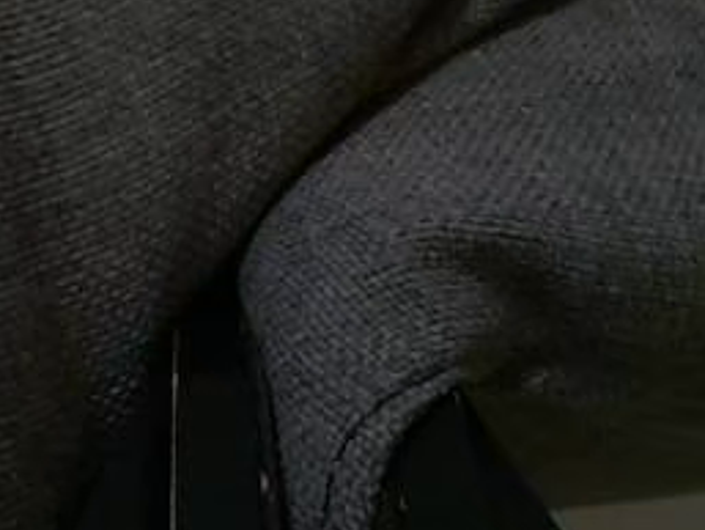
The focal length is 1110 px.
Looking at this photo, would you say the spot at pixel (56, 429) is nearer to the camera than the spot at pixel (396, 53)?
Yes.
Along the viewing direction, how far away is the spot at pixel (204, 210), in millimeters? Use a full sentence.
The camera is separated from the spot at pixel (204, 210) by 88mm.
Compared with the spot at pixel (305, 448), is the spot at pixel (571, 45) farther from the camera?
Yes.
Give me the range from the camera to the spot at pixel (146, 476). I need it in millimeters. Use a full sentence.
The camera is separated from the spot at pixel (146, 476) by 75mm.
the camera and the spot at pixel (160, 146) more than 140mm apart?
No.
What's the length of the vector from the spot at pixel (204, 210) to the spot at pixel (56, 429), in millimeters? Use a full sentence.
The segment joining the spot at pixel (204, 210) and the spot at pixel (56, 429) has a length of 21mm.
